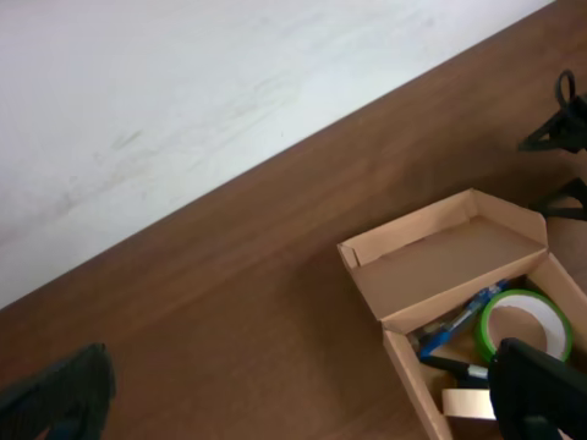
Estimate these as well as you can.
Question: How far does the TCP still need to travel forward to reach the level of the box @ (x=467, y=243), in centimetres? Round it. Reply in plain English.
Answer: The box @ (x=467, y=243) lies ahead of the gripper tips, along the gripper axis, by 36 cm.

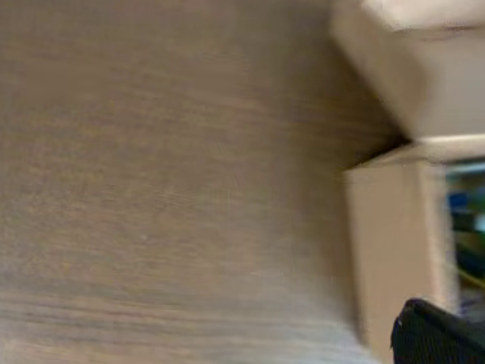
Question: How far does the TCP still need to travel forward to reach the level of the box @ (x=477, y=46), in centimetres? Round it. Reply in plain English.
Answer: The box @ (x=477, y=46) lies ahead of the gripper tips, along the gripper axis, by 25 cm.

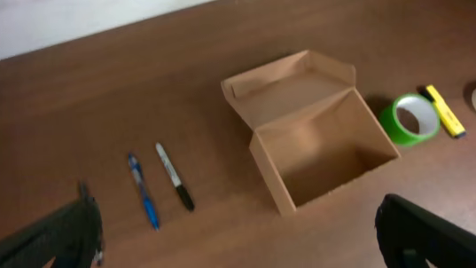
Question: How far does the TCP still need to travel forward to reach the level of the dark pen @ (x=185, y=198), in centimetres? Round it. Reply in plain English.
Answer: The dark pen @ (x=185, y=198) lies ahead of the gripper tips, along the gripper axis, by 30 cm.

